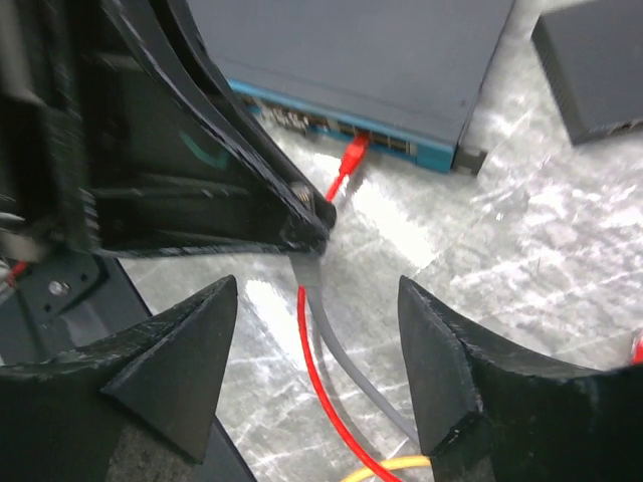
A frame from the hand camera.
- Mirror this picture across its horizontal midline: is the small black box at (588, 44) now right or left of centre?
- Right.
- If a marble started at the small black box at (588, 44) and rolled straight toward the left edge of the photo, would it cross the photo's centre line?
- Yes.
